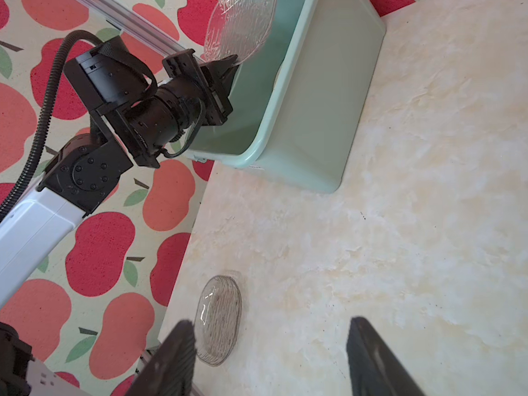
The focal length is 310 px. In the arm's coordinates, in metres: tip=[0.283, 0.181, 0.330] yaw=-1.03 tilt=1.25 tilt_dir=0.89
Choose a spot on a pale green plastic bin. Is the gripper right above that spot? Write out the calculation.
Pale green plastic bin: pixel (300, 88)
Going straight down, the gripper lands at: (527, 373)
Gap right in the image ~ -0.095 m
Gap up in the image ~ 0.301 m
Image right, in the arm's axes = (cos(yaw), sin(yaw)) = (cos(-1.03), sin(-1.03)) = (0.515, -0.857)
Image up, in the arm's axes = (-sin(yaw), cos(yaw)) = (0.857, 0.515)
Move = gap right * image right + gap up * image up = -0.095 * (0.515, -0.857) + 0.301 * (0.857, 0.515) = (0.209, 0.236) m
Target = tip + move = (0.283, 0.181) + (0.209, 0.236) = (0.492, 0.417) m
Distance to move = sqrt(0.209**2 + 0.236**2) = 0.315 m
Lined up (within 0.02 m)? 0.315 >= 0.02, so no
